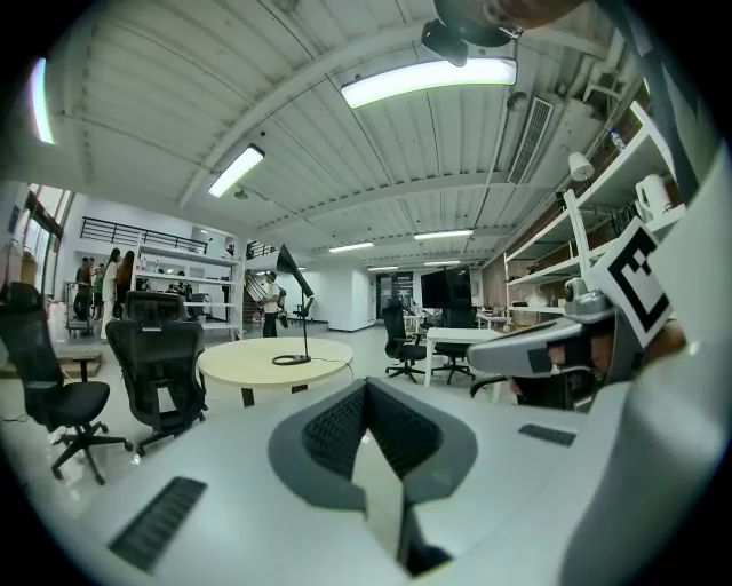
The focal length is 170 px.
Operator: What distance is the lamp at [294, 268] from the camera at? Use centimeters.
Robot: 92.0 cm
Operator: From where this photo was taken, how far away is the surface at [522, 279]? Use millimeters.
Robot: 2069 mm
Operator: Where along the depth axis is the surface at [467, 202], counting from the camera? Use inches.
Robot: 108.8 in
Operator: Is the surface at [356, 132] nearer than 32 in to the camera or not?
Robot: no
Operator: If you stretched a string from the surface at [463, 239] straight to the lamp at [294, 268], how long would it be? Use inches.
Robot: 196.4 in
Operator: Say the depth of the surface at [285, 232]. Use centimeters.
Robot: 420.2 cm
